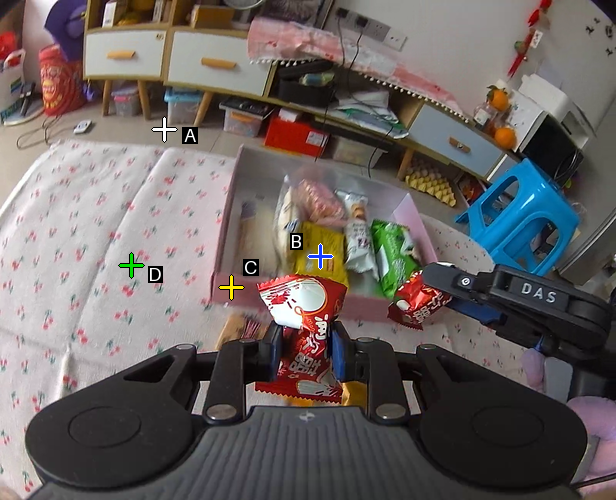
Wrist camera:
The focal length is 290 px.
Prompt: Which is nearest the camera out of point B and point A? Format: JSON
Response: {"estimate": "point B"}

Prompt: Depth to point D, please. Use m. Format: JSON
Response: {"estimate_m": 0.242}

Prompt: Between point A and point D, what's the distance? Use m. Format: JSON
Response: {"estimate_m": 0.948}

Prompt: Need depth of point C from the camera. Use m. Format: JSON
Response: {"estimate_m": 0.231}

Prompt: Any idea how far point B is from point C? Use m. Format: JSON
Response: {"estimate_m": 0.101}

